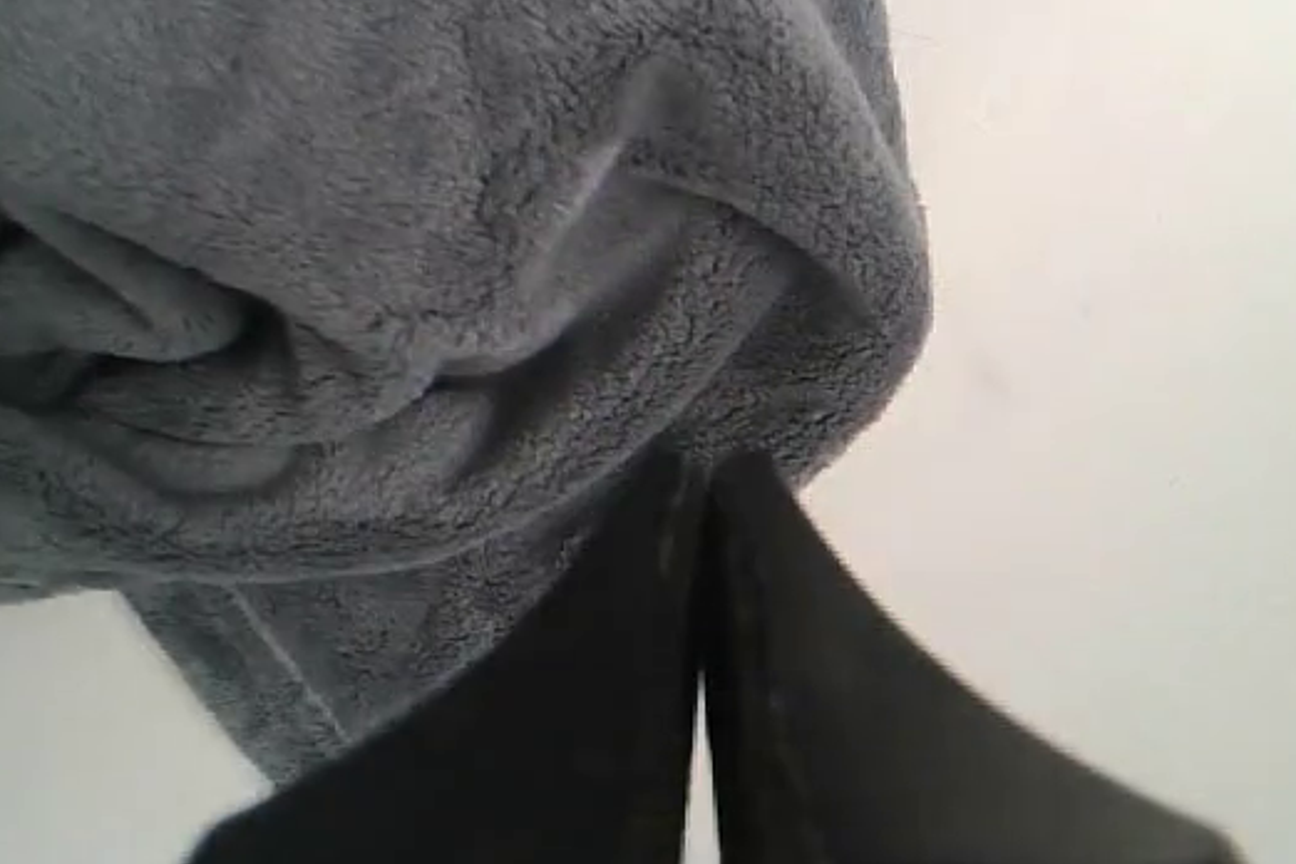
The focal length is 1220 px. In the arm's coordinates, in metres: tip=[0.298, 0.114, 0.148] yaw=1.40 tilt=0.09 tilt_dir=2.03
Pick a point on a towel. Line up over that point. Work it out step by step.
Towel: at (398, 117)
Going straight down, the gripper lands at: (644, 251)
Gap right in the image ≈ -0.039 m
Gap up in the image ≈ 0.034 m
Image right, in the arm's axes = (cos(yaw), sin(yaw)) = (cos(1.40), sin(1.40)) = (0.170, 0.985)
Image up, in the arm's axes = (-sin(yaw), cos(yaw)) = (-0.985, 0.170)
Move = gap right × image right + gap up × image up = -0.039 × (0.170, 0.985) + 0.034 × (-0.985, 0.170) = (-0.040, -0.033) m
Goal = tip + move = (0.298, 0.114) + (-0.040, -0.033) = (0.258, 0.081) m
Distance to move = √((-0.040)² + (-0.033)²) = 0.052 m
Lined up before moving (within 0.02 m)? 0.052 ≥ 0.02, so no
